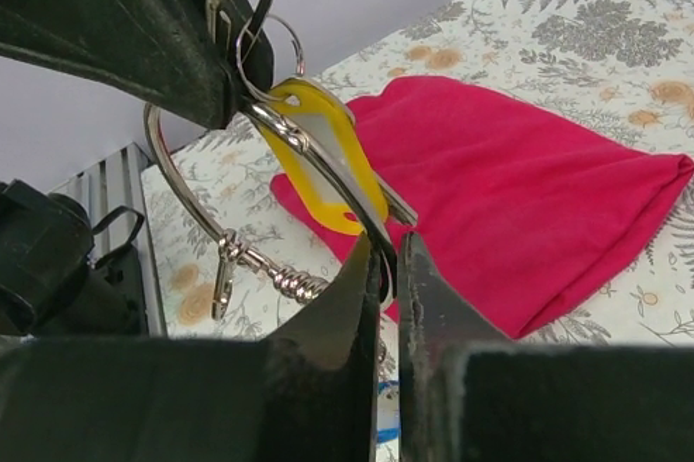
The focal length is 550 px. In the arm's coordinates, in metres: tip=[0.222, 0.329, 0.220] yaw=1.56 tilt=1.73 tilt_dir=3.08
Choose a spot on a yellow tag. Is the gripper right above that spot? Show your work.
Yellow tag: at (307, 104)
Going straight down, the gripper lands at: (392, 244)
Gap right in the picture ~ -0.002 m
Gap up in the picture ~ -0.002 m
Picture right, in the arm's axes = (cos(yaw), sin(yaw)) = (cos(1.56), sin(1.56)) = (0.011, 1.000)
Picture up, in the arm's axes = (-sin(yaw), cos(yaw)) = (-1.000, 0.011)
Move = gap right * picture right + gap up * picture up = -0.002 * (0.011, 1.000) + (-0.002) * (-1.000, 0.011) = (0.002, -0.002) m
Goal = tip + move = (0.222, 0.329) + (0.002, -0.002) = (0.224, 0.327) m
Distance to move = sqrt(0.002**2 + (-0.002)**2) = 0.003 m
Lined up (within 0.02 m)? 0.003 < 0.02, so yes
